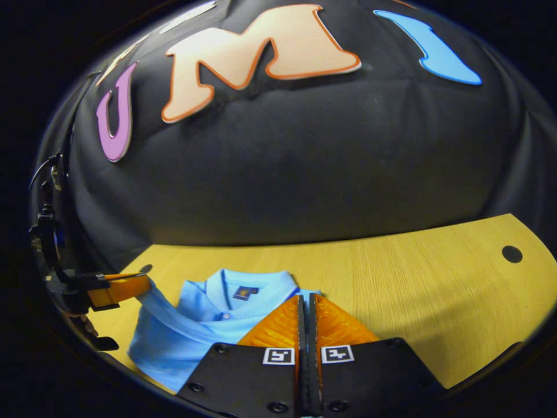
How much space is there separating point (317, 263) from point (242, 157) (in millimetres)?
243

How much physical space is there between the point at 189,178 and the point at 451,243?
0.523 metres

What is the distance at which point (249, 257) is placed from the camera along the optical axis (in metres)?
0.375

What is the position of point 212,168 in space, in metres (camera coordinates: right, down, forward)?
(-0.126, -0.086, 0.324)

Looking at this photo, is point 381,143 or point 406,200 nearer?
point 381,143

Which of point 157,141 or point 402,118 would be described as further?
point 157,141

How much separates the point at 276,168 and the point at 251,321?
0.260 m

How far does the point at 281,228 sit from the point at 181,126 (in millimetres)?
305

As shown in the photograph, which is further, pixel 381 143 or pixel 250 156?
pixel 250 156

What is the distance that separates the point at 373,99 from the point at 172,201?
463 millimetres

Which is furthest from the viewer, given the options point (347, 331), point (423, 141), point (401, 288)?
point (423, 141)

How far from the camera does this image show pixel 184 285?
1.014ft

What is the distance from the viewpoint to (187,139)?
0.992 ft

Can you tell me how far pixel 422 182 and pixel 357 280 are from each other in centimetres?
21.8

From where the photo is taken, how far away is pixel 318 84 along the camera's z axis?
216 mm

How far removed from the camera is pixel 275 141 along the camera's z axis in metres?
0.277

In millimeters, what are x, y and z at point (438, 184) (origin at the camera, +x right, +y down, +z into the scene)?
(282, -54, 237)

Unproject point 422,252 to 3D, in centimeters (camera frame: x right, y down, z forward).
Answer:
(23.7, 8.3, 23.3)

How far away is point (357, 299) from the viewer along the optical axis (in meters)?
0.206

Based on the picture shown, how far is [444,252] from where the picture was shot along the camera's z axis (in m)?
0.208

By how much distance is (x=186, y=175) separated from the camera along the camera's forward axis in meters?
0.345

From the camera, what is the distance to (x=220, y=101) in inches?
10.08

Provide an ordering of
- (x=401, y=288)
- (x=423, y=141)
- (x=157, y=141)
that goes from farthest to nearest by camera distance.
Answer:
(x=157, y=141) → (x=423, y=141) → (x=401, y=288)
